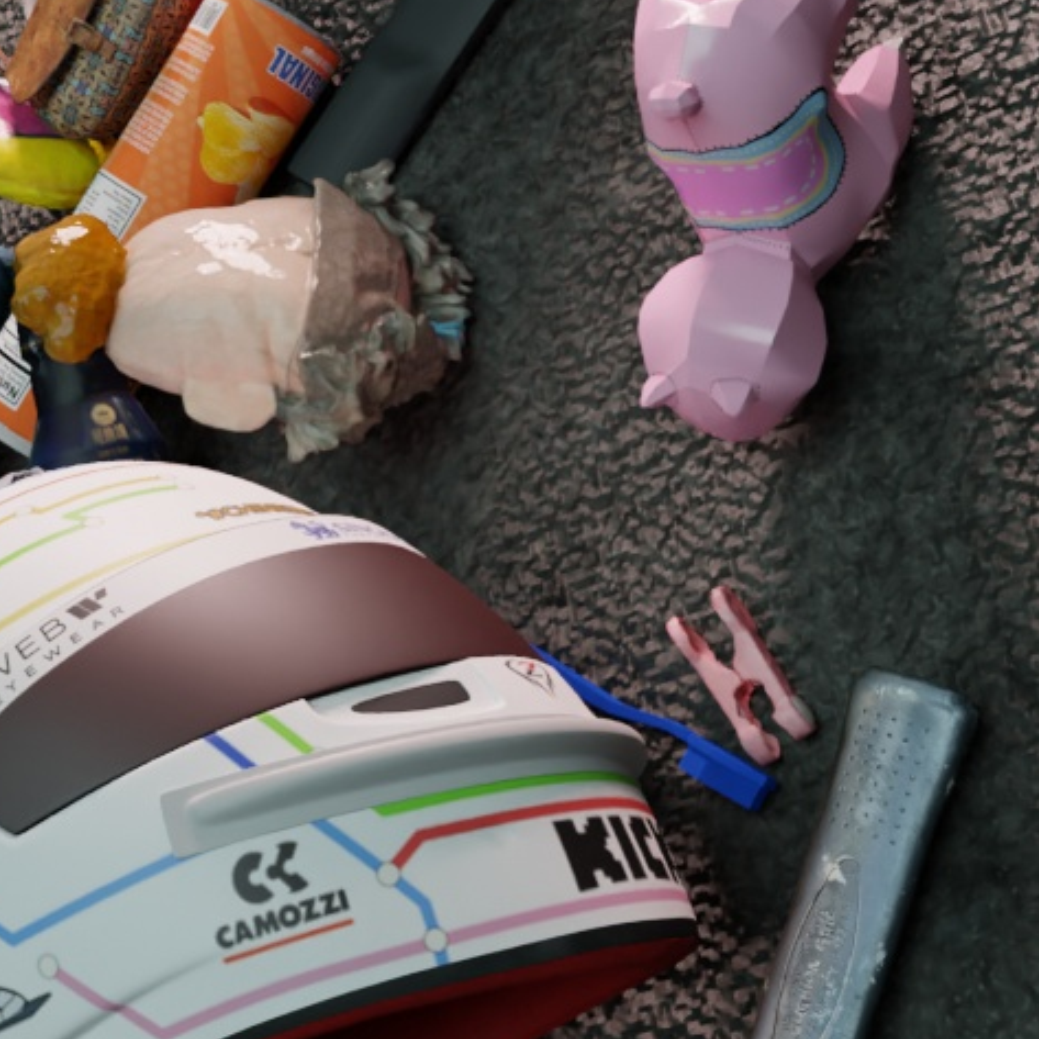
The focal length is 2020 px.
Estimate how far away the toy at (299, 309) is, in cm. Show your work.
Edges: (0, 405), (471, 277)
Physical size ≈ 19.9 cm
Apparent size = √((471 - 0)² + (405 - 277)²) = 488 px
Depth = focal length × physical size / apparent size = 2020 × 19.9 / 488 = 82.4 cm
